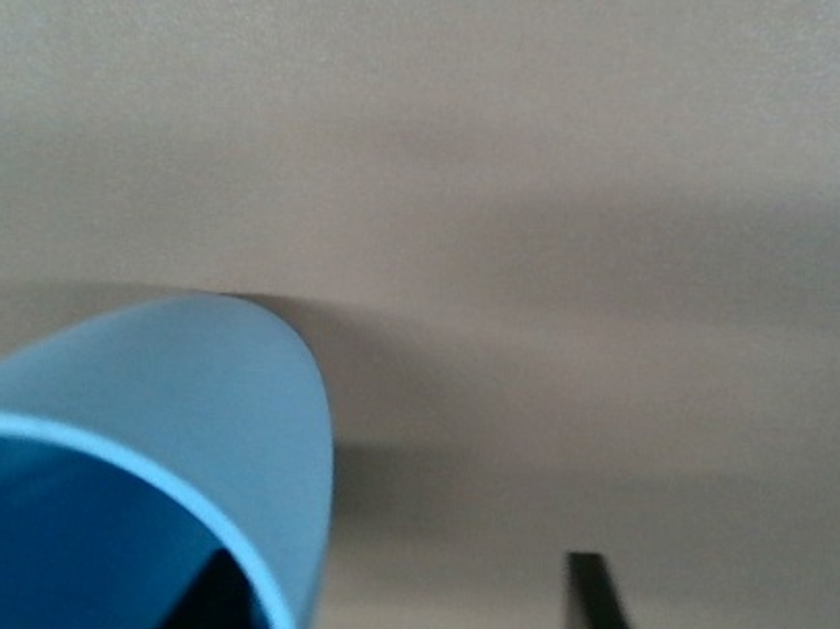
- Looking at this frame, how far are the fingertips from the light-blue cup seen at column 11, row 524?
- About 3.3 in
